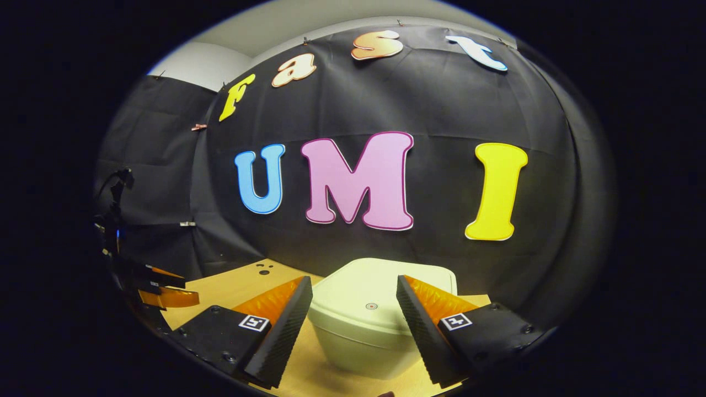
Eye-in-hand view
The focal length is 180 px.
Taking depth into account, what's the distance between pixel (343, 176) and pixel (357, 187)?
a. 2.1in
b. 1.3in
a
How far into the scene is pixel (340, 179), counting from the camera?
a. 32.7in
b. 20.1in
b
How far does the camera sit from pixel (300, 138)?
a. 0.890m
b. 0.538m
b
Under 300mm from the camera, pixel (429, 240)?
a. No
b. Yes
a
